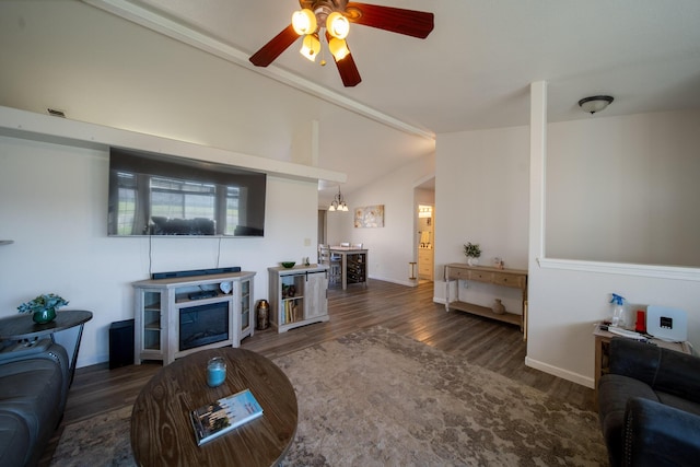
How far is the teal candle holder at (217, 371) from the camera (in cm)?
142.9
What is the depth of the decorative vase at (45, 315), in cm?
190.9
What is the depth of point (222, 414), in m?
1.179
